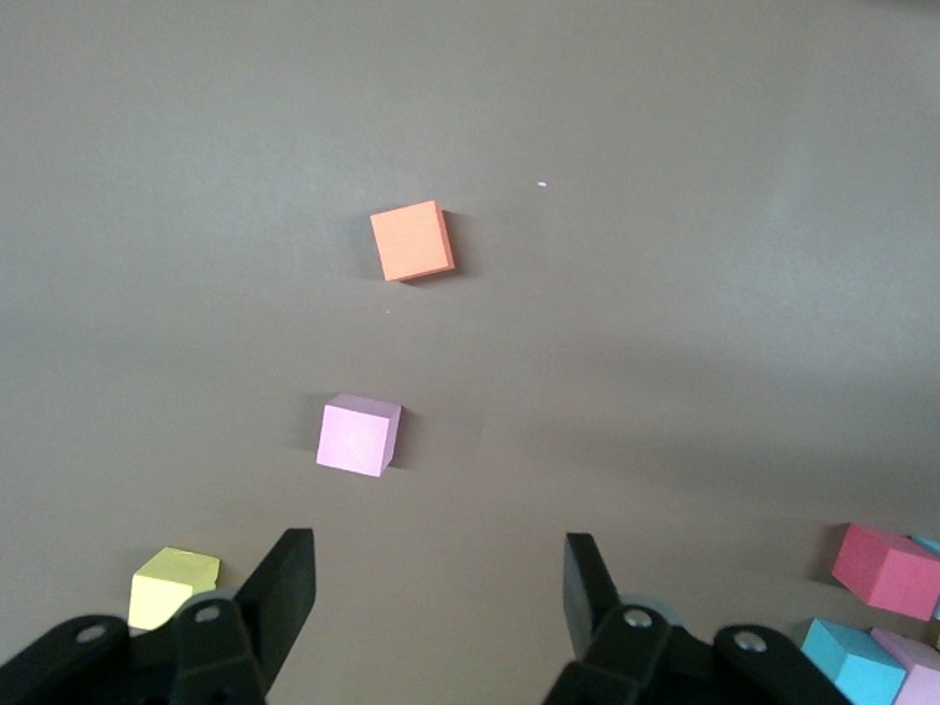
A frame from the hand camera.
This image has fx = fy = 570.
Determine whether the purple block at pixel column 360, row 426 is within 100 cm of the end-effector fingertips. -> Yep.
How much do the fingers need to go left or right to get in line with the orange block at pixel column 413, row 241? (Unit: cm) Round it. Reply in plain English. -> Measured left/right from the fingertips, the orange block at pixel column 413, row 241 sits 5 cm left.
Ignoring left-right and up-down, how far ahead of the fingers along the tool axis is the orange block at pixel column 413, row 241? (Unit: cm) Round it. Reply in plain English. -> The approach depth from the fingertips to the orange block at pixel column 413, row 241 is about 36 cm.
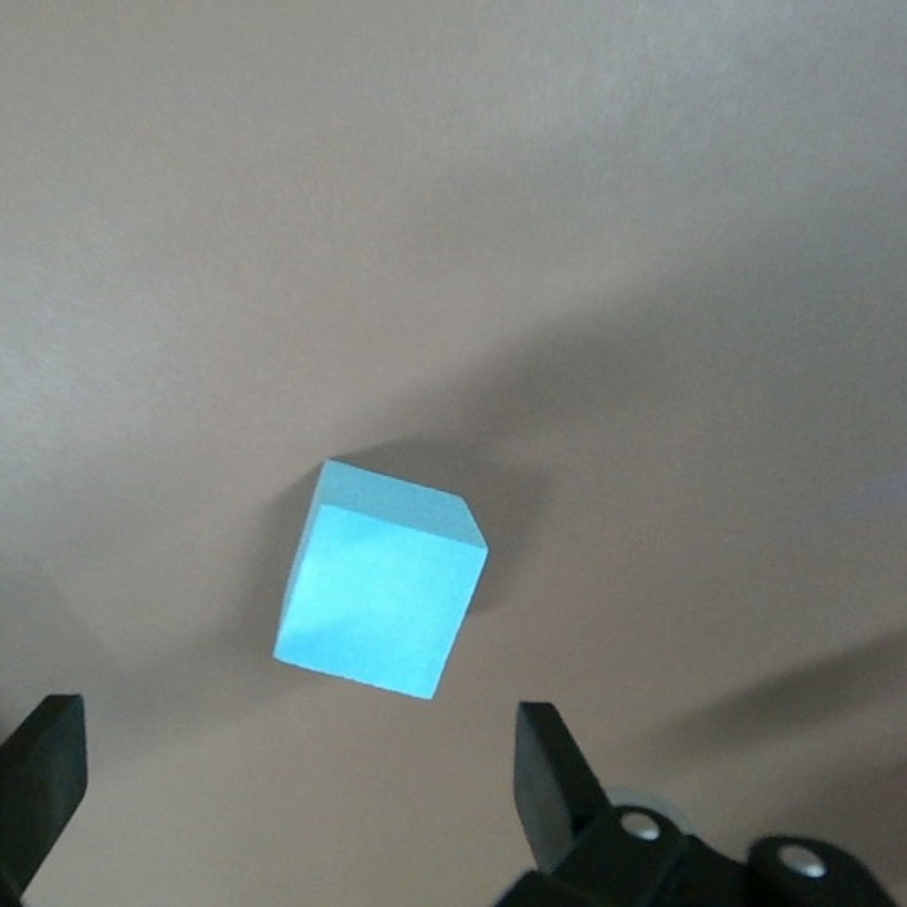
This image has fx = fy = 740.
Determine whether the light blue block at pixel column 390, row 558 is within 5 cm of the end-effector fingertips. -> Nope.
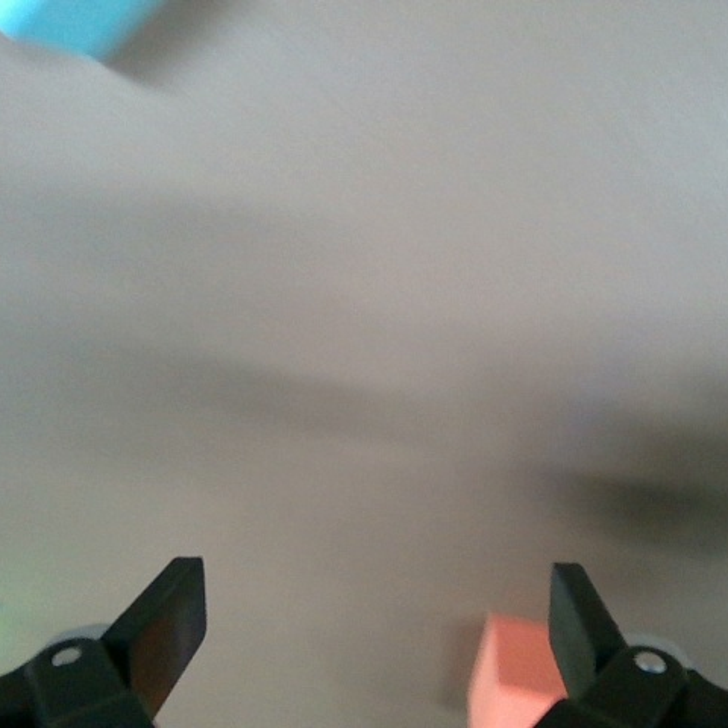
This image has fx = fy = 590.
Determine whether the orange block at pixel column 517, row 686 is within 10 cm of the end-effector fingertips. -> Nope.
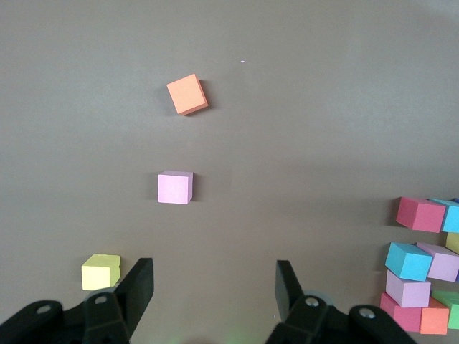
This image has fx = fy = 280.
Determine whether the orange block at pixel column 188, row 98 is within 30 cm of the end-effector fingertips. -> Nope.
